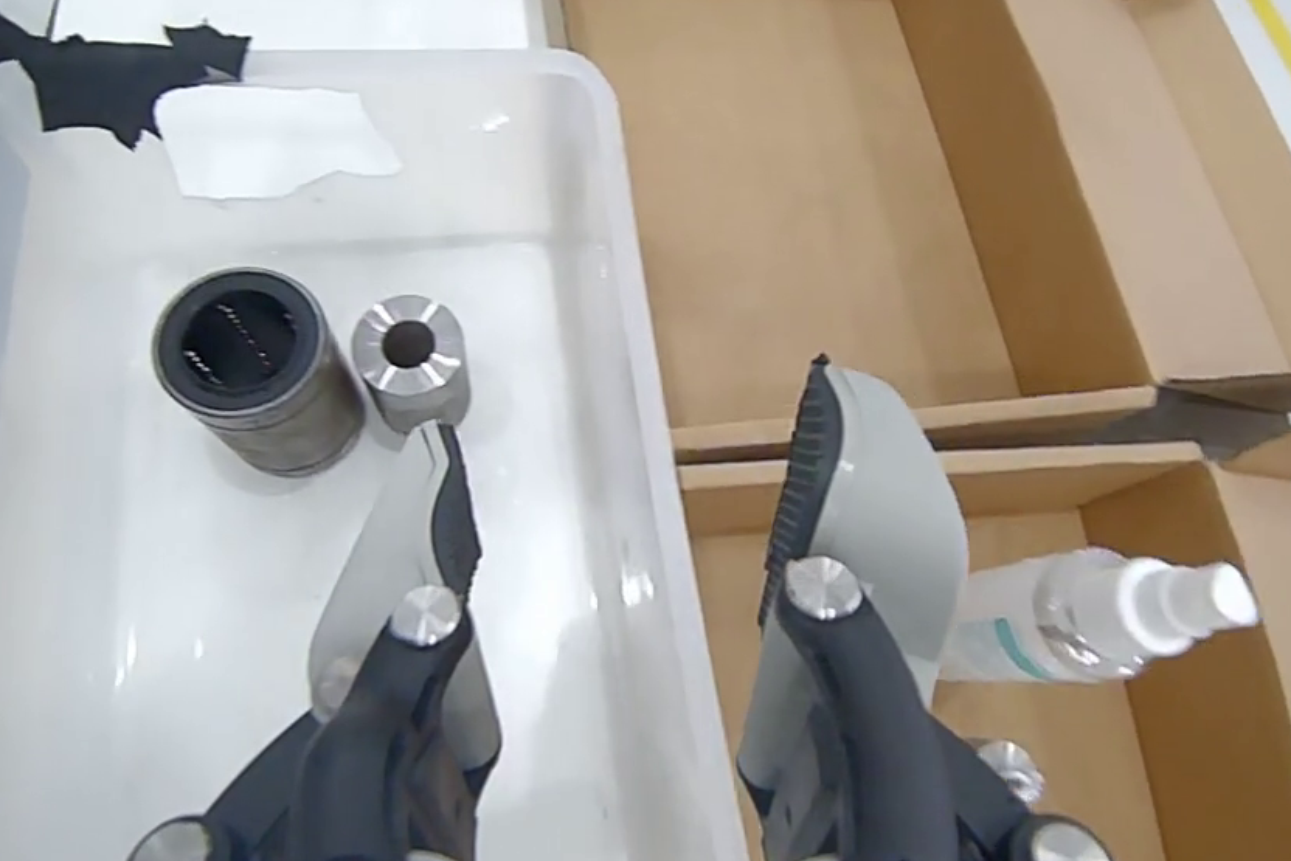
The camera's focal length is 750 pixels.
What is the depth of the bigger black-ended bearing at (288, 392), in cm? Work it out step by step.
Physical size ≈ 7.5 cm
Opposite edges: (186, 290), (345, 449)
Size in pixels = √((345 − 186)² + (449 − 290)²) = 225 px
Depth = focal length × physical size ÷ size in pixels = 750 × 7.5 ÷ 225 = 25.0 cm
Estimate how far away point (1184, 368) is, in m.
0.303
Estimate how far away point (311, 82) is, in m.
0.238
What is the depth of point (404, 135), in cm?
26.6
